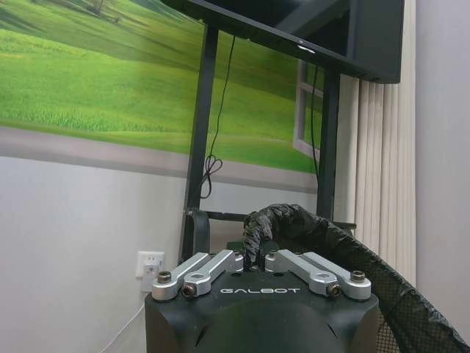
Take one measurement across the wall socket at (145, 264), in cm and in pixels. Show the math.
Real size ≈ 8.3 cm
Edge pixels: (136, 264), (163, 265)
Apparent size = sqrt((163 - 136)^2 + (265 - 264)^2) = 27 px
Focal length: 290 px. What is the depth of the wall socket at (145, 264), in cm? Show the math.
Distance from the camera = focal length * real size / apparent size = 290 * 8.3 / 27 = 89.1 cm
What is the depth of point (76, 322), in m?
0.861
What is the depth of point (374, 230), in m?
1.132
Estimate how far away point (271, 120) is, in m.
1.157
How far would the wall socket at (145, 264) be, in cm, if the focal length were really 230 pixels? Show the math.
Distance from the camera = focal length * real size / apparent size = 230 * 8.3 / 27 = 70.7 cm
